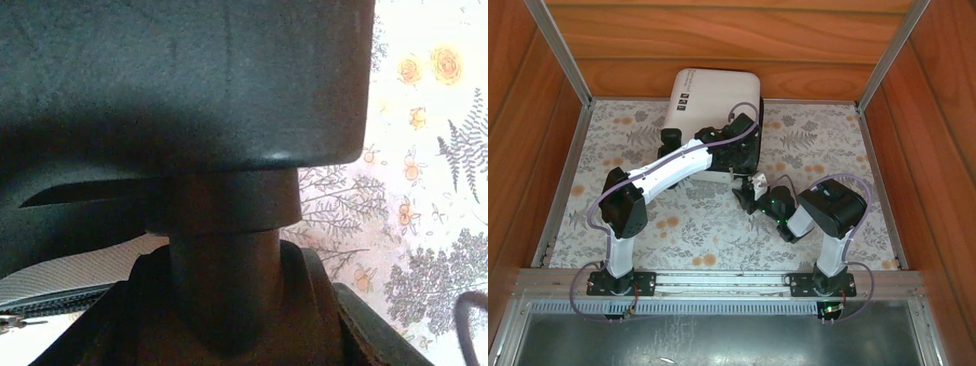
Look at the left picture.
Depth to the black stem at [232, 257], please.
2.9 inches.
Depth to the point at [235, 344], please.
3.0 inches.
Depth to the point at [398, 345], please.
2.6 inches.
